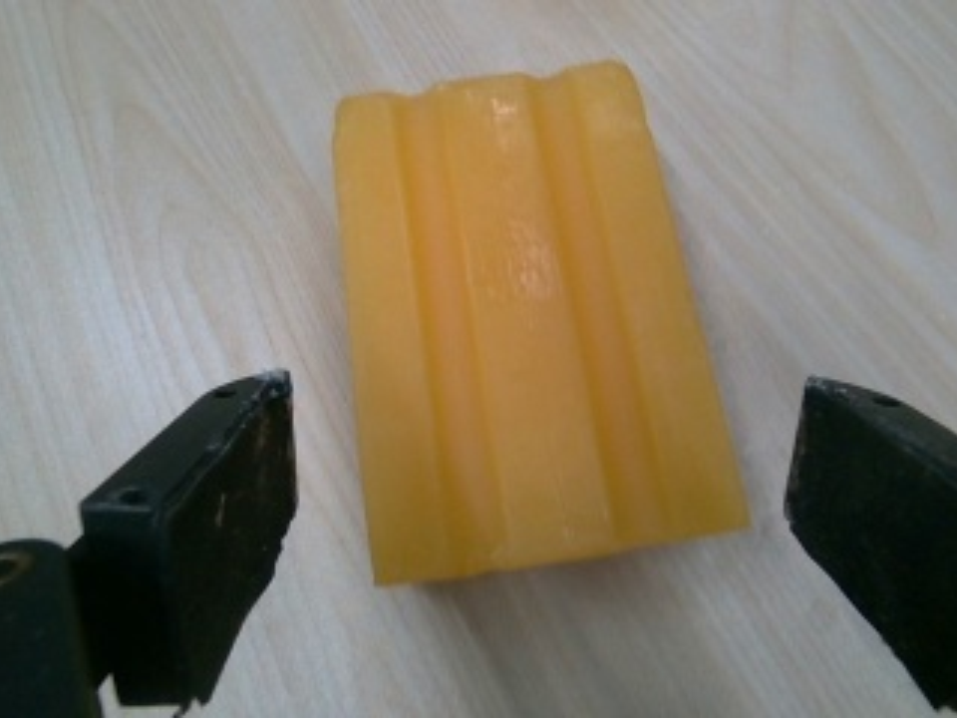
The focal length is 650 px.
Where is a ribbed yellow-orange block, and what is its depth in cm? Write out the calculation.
Position in the image: (545, 453)
Edges: (350, 345), (693, 294)
Size in pixels = √((693 − 350)² + (345 − 294)²) = 347 px
Real size ≈ 7.2 cm
Depth = focal length × real size / size in pixels = 650 × 7.2 / 347 = 13.5 cm
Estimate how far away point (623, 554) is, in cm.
14.9
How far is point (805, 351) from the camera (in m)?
0.160
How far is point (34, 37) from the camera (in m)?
0.193
